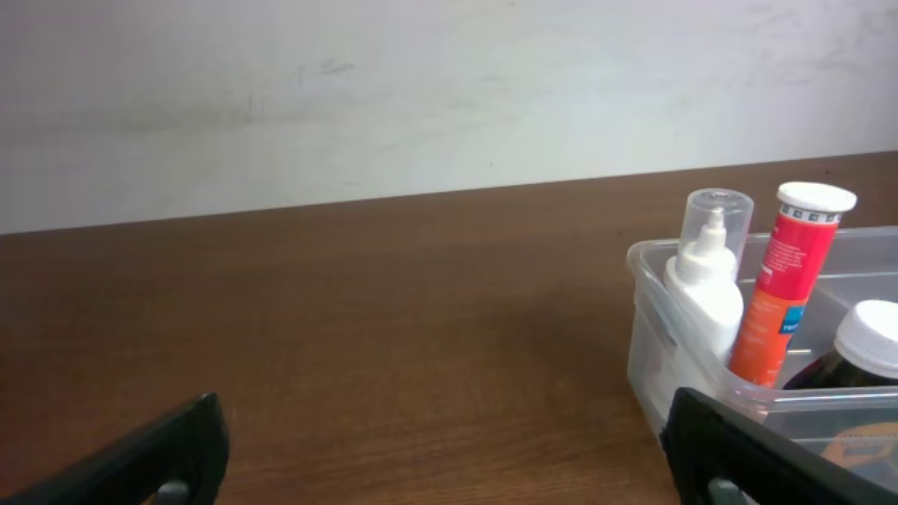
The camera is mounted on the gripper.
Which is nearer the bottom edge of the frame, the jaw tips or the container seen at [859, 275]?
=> The jaw tips are closer to the bottom edge than the container seen at [859, 275].
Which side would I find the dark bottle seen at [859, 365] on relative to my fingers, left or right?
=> Right, as far as I can tell.
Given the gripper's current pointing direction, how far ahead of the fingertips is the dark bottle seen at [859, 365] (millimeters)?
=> Around 85 millimeters to go.
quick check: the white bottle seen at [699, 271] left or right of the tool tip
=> Right for the white bottle seen at [699, 271].
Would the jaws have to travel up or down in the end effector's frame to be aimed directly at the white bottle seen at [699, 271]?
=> It's down.
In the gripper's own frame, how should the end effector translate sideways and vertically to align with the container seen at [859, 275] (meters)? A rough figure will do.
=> To center the container seen at [859, 275] on the tool axis, the gripper moves 0.29 meters to the right and 0.08 meters down.
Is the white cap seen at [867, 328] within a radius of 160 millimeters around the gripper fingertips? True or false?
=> False
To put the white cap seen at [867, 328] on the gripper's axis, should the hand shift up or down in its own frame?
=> In the end effector's frame, pointing straight at the white cap seen at [867, 328] requires the gripper to move down.
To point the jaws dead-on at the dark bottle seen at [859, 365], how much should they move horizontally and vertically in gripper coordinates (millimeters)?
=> The gripper should go 178 millimeters to the right and 58 millimeters down.
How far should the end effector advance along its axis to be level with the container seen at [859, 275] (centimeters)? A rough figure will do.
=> Around 21 centimeters to go.
